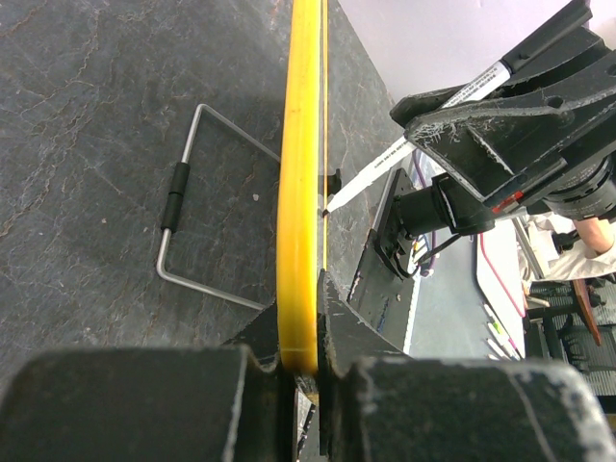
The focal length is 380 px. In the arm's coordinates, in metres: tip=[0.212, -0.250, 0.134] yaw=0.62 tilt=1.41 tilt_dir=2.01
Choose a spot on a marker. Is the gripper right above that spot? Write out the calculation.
Marker: pixel (516, 57)
Going straight down, the gripper lands at: (148, 331)
Error right in the image ≈ 0.058 m
Error up in the image ≈ 0.111 m
Image right, in the arm's axes = (cos(yaw), sin(yaw)) = (cos(0.62), sin(0.62)) = (0.814, 0.581)
Image up, in the arm's axes = (-sin(yaw), cos(yaw)) = (-0.581, 0.814)
Move = error right × image right + error up × image up = 0.058 × (0.814, 0.581) + 0.111 × (-0.581, 0.814) = (-0.017, 0.124) m
Goal = tip + move = (0.212, -0.250) + (-0.017, 0.124) = (0.195, -0.126) m
Length of the move = √((-0.017)² + 0.124²) = 0.125 m
Lined up (within 0.02 m)? 0.125 ≥ 0.02, so no
